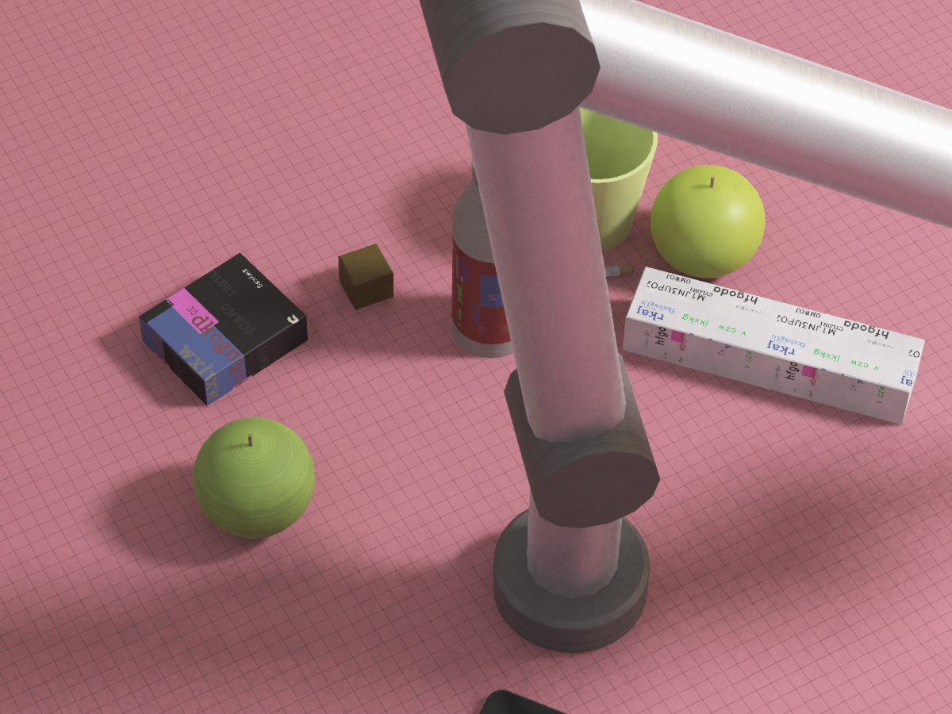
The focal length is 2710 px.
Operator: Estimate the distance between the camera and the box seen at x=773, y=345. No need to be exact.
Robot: 1.8 meters
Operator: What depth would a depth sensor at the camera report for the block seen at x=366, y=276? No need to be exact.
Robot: 1.8 meters
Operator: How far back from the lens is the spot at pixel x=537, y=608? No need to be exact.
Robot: 1.6 meters
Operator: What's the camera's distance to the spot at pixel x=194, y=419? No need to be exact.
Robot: 1.8 meters
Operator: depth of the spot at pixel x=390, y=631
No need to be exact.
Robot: 1.7 meters
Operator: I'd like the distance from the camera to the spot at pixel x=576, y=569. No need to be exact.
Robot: 1.6 meters
